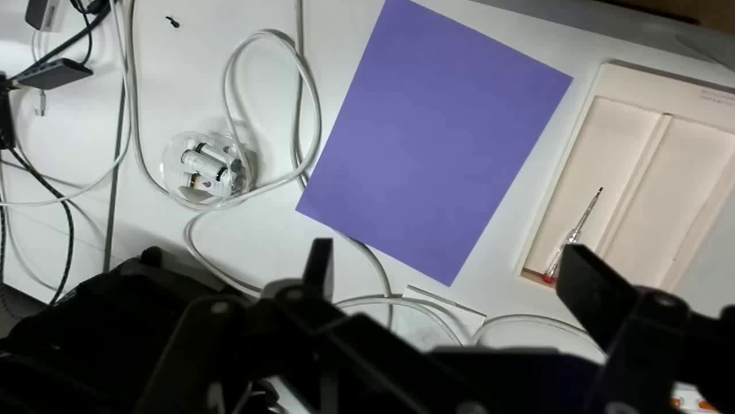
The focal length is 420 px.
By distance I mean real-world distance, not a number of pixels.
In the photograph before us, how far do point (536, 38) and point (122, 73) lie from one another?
617 mm

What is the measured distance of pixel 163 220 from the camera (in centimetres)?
72.5

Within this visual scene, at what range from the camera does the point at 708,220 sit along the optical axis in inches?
20.21

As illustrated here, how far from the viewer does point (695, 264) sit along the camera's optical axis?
0.53 meters

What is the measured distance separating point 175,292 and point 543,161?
580 mm

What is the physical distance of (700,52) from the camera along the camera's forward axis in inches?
18.79

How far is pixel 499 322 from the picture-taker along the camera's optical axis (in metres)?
0.62

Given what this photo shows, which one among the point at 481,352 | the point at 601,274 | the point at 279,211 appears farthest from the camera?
the point at 279,211

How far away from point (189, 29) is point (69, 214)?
16.69 inches

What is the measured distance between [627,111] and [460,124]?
0.649 feet

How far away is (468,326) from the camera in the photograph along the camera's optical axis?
632 millimetres

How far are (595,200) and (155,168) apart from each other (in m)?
0.67

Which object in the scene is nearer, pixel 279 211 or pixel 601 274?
pixel 601 274

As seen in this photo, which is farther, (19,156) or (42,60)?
(19,156)

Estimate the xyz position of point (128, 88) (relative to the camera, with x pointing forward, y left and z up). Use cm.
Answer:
(66.9, 38.2, 19.2)

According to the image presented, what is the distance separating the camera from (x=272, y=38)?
0.59 m

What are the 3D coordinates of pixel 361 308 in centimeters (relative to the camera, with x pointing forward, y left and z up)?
(67.1, 1.2, -15.8)

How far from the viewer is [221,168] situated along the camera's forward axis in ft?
2.01

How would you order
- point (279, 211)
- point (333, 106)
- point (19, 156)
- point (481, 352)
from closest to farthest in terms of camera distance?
point (481, 352) → point (333, 106) → point (279, 211) → point (19, 156)

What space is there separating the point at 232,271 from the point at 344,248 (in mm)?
209

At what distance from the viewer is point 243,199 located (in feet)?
2.18

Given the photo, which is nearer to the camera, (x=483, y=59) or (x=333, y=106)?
(x=483, y=59)

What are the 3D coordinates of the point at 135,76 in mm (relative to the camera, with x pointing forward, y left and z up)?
(665, 369, 209)
